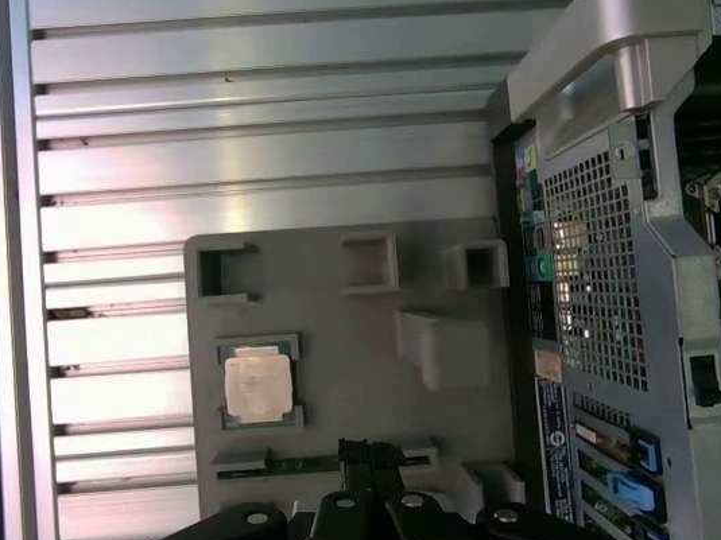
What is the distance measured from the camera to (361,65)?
0.377 metres

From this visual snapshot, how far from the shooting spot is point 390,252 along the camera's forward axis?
33.1 centimetres

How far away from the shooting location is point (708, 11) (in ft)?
0.714

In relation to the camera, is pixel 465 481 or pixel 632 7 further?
pixel 465 481

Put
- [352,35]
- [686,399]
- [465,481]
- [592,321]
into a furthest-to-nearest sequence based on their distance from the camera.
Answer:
[352,35] → [465,481] → [592,321] → [686,399]

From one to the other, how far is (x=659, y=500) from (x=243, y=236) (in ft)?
0.900

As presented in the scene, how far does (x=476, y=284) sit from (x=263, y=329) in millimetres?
147

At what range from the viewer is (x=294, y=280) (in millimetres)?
364

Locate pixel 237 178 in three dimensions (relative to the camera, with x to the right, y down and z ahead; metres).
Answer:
(-0.086, -0.064, 0.369)

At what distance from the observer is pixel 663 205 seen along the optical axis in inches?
8.95

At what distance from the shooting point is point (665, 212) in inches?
8.94

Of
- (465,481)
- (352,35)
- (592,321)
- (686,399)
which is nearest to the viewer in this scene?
(686,399)

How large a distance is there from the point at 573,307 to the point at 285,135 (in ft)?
0.718

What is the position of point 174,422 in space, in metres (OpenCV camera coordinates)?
(-0.128, 0.105, 0.362)

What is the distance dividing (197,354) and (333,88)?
209 mm

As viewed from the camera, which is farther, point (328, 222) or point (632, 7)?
point (328, 222)

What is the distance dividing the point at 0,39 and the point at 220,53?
0.156m

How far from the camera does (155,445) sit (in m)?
0.362

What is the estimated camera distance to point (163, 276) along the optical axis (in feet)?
1.195

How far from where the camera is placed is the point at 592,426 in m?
0.313

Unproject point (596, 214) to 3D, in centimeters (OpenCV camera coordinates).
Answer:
(11.7, -2.8, 26.8)

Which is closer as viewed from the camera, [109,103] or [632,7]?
[632,7]

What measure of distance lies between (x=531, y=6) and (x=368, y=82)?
13.2cm
